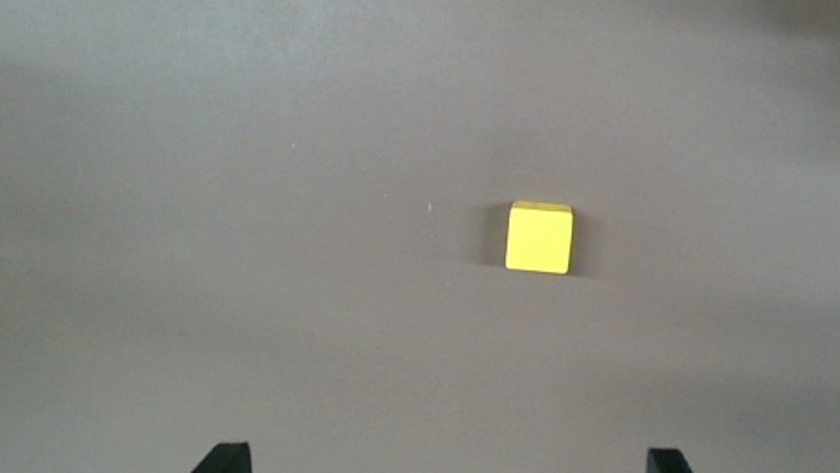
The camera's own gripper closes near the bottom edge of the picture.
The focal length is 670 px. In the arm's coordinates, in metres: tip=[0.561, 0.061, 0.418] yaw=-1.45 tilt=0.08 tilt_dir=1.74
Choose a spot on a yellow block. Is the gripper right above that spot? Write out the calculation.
Yellow block: pixel (539, 231)
Going straight down, the gripper lands at: (520, 239)
Error right in the image ≈ 0.015 m
Error up in the image ≈ 0.006 m
Image right, in the arm's axes = (cos(yaw), sin(yaw)) = (cos(-1.45), sin(-1.45)) = (0.121, -0.993)
Image up, in the arm's axes = (-sin(yaw), cos(yaw)) = (0.993, 0.121)
Move = error right × image right + error up × image up = 0.015 × (0.121, -0.993) + 0.006 × (0.993, 0.121) = (0.008, -0.014) m
Target = tip + move = (0.561, 0.061) + (0.008, -0.014) = (0.569, 0.047) m
Length of the move = √(0.008² + (-0.014)²) = 0.016 m
Lined up (within 0.02 m)? 0.016 < 0.02, so yes
